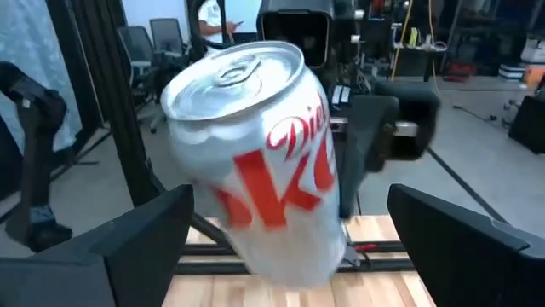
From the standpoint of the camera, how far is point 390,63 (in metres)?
4.077

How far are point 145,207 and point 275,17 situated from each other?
0.457 ft

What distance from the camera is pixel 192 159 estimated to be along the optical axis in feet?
0.335

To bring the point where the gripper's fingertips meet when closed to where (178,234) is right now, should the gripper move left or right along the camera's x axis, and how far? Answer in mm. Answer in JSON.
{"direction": "left", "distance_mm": 41}

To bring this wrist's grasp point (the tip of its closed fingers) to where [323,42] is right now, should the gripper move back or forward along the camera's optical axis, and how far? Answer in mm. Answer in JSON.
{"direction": "forward", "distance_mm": 69}

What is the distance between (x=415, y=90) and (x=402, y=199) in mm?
99

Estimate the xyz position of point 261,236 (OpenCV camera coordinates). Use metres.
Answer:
(-0.004, 0.037, 0.119)

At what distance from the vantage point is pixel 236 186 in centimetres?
10.5

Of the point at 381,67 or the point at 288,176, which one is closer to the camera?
the point at 288,176

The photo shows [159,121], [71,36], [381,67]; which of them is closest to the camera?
[71,36]

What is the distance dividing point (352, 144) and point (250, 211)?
0.245 ft

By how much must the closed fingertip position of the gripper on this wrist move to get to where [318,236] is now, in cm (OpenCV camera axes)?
(1.2, 2.1, 1.8)

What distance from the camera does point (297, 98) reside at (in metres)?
0.097

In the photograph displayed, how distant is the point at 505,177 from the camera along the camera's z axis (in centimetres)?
238.2

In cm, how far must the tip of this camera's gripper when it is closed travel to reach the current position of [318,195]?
1.0

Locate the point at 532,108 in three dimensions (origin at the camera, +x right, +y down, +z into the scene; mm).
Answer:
(2632, -421, 2750)

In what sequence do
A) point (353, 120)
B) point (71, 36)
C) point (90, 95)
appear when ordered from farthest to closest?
point (90, 95) → point (71, 36) → point (353, 120)

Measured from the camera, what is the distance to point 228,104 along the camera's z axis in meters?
0.097

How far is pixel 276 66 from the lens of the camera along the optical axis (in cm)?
10.8

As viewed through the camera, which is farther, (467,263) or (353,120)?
(353,120)

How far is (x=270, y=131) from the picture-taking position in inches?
3.73

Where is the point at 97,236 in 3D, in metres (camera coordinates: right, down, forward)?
(-0.041, 0.020, 0.065)

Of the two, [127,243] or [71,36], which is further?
[71,36]

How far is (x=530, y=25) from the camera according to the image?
14.323 feet

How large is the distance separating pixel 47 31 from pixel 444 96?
4.899 meters

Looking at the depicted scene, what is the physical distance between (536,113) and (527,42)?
8.654ft

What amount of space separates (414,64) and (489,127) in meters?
1.422
